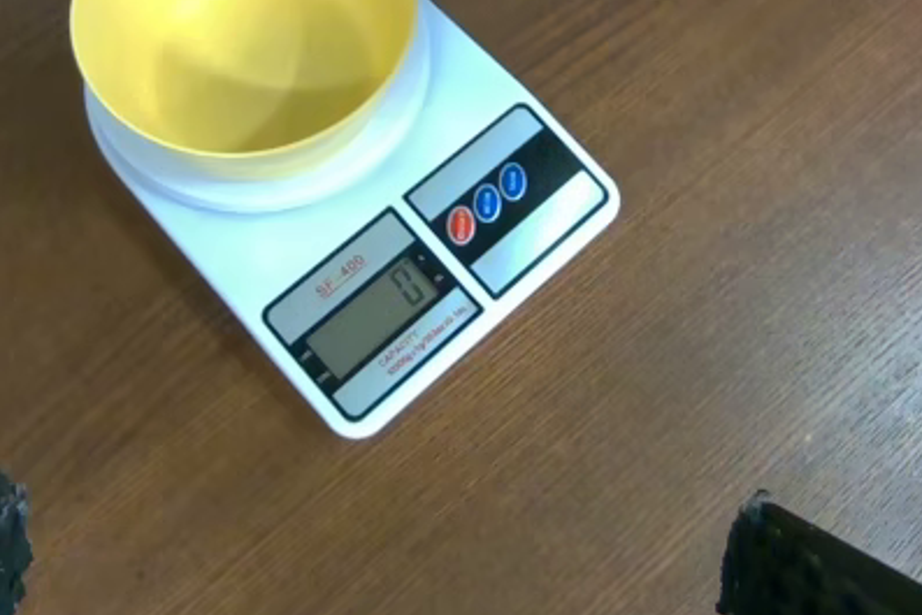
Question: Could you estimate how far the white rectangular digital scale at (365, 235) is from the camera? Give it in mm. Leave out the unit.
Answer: 298

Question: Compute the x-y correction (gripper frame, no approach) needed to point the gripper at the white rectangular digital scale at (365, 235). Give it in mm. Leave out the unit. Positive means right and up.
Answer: [-8, -46]

